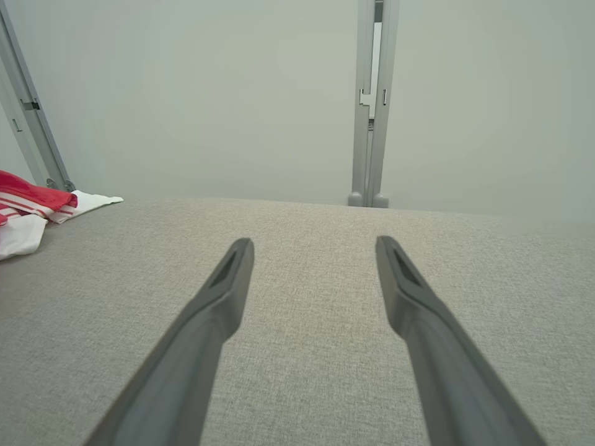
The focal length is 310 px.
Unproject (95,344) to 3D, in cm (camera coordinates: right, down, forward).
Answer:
(-16.8, 10.1, 25.3)

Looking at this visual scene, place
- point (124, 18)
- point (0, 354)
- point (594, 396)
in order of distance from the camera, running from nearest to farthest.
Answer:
point (594, 396), point (0, 354), point (124, 18)

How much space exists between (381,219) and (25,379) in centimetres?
40.7

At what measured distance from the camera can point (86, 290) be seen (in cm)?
31.1

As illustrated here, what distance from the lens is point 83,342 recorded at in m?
0.256

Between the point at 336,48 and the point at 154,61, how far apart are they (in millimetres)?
475

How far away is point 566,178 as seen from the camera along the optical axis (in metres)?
0.682

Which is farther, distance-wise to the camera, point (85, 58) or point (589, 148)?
point (85, 58)

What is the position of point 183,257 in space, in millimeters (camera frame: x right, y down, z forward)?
(-130, 40, 352)

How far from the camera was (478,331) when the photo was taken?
24.6cm

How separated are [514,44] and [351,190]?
0.471 meters

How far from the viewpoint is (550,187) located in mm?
701

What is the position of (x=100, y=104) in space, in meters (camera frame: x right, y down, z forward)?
(-0.573, -0.345, 0.887)

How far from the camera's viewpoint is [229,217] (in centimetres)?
44.3

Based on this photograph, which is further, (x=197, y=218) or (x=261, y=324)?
(x=197, y=218)

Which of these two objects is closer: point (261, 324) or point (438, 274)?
point (261, 324)

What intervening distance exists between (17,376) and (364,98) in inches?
29.47

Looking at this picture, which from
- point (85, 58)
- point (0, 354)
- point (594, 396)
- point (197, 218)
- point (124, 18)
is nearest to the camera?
point (594, 396)

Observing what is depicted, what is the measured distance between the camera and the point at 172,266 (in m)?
0.338

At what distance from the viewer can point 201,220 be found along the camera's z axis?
0.438 metres

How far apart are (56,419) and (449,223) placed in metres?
0.453

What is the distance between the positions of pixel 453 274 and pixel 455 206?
1.785ft

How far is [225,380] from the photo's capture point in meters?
0.221
